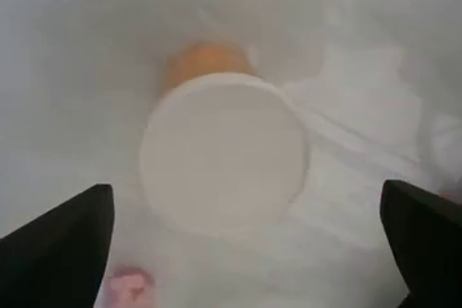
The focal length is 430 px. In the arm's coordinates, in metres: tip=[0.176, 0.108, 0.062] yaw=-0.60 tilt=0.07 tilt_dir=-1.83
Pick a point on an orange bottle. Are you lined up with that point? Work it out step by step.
Orange bottle: at (224, 151)
Where the gripper would land: (257, 194)
Gap right in the picture ≈ -0.009 m
Gap up in the picture ≈ 0.013 m
Picture right, in the arm's axes = (cos(yaw), sin(yaw)) = (cos(-0.60), sin(-0.60)) = (0.825, -0.565)
Picture up, in the arm's axes = (-sin(yaw), cos(yaw)) = (0.565, 0.825)
Move = gap right × picture right + gap up × picture up = -0.009 × (0.825, -0.565) + 0.013 × (0.565, 0.825) = (0.000, 0.016) m
Goal = tip + move = (0.176, 0.108) + (0.000, 0.016) = (0.176, 0.124) m
Length of the move = √(0.000² + 0.016²) = 0.016 m
Lined up (within 0.02 m)? 0.016 < 0.02, so yes
